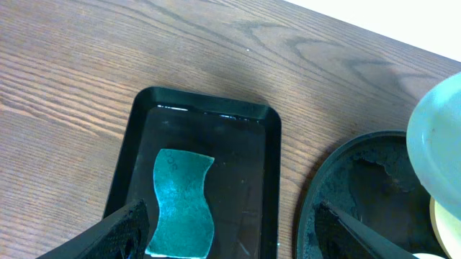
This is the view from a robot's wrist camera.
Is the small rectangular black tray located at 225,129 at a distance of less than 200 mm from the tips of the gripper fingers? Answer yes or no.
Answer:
no
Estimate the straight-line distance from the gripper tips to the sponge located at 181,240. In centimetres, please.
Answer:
about 18.3 cm
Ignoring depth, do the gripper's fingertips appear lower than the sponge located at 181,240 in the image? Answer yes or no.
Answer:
no
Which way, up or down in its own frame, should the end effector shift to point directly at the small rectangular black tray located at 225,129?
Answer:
down
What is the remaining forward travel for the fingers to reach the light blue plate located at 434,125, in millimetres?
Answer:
about 158 mm
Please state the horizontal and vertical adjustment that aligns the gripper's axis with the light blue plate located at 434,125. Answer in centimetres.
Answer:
22.0 cm to the right, then 3.4 cm down
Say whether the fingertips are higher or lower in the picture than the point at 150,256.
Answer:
higher
